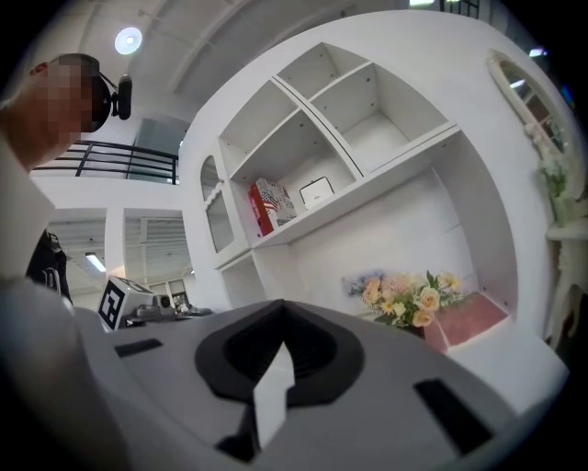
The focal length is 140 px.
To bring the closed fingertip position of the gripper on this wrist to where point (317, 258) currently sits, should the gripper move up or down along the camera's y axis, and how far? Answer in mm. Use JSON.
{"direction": "down", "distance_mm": 51}

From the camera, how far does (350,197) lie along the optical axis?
344 millimetres

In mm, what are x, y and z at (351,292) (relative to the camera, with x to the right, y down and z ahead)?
(225, 200, 443)

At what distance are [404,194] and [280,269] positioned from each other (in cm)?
56.6

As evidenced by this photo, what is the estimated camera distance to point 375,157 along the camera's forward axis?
45.1cm

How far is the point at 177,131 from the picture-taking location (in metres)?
2.826

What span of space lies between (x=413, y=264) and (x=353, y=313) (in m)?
0.319

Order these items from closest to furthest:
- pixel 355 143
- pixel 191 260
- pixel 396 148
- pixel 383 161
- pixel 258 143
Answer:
pixel 383 161
pixel 396 148
pixel 355 143
pixel 258 143
pixel 191 260

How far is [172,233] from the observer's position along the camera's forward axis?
88.04 inches

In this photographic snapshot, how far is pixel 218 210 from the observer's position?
59.9cm

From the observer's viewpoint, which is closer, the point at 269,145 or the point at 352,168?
the point at 352,168

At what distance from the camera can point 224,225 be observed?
0.574 meters

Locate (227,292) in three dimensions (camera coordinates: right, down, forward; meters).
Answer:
(-0.286, 0.274, 0.604)

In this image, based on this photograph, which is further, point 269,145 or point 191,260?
point 191,260

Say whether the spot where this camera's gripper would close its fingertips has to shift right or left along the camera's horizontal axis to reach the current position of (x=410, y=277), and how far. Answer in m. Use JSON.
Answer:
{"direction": "right", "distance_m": 0.300}

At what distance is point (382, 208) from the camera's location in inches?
18.19

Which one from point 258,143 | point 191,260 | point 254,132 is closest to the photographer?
point 254,132

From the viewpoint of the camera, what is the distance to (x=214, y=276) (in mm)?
1151

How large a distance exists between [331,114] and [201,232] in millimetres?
1384

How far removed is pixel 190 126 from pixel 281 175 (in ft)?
7.727

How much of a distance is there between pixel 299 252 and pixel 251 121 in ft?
2.412

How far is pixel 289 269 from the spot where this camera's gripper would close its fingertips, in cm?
50.8

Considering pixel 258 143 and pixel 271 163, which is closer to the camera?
pixel 271 163

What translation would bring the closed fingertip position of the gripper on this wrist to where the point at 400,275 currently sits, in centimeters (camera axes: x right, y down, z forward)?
(28.5, 4.6, 17.4)

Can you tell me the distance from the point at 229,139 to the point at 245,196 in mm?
398

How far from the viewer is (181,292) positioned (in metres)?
5.190

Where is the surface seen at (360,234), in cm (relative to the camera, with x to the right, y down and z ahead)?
(29.0, -0.5, 51.3)
